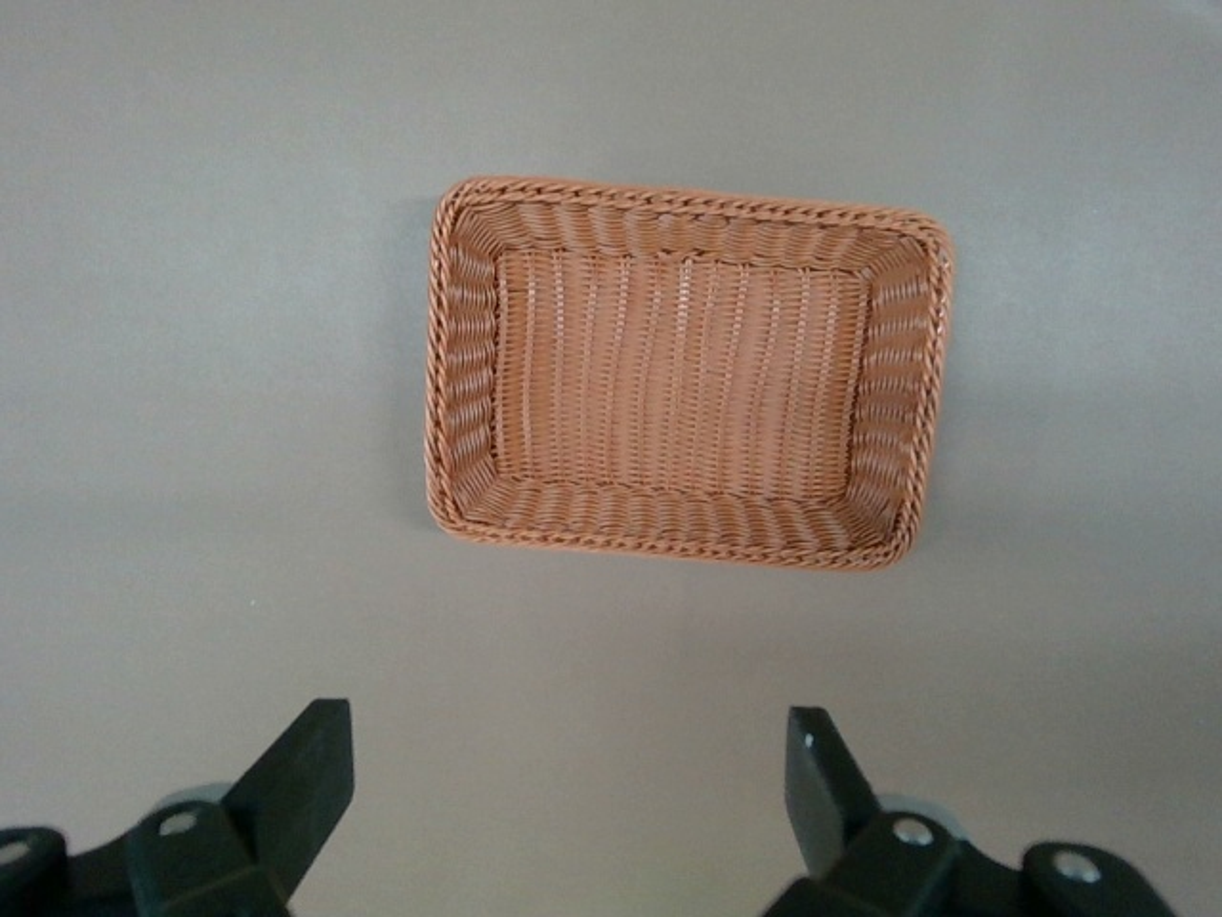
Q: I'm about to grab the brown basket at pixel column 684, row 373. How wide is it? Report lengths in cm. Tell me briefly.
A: The real width of the brown basket at pixel column 684, row 373 is roughly 24.4 centimeters.
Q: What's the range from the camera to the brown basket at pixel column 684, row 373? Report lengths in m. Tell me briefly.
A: Measured from the camera, the brown basket at pixel column 684, row 373 is 0.555 meters away.
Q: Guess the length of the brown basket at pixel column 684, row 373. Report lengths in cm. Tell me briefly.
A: Taking its longest dimension, the brown basket at pixel column 684, row 373 measures about 34.4 centimeters.
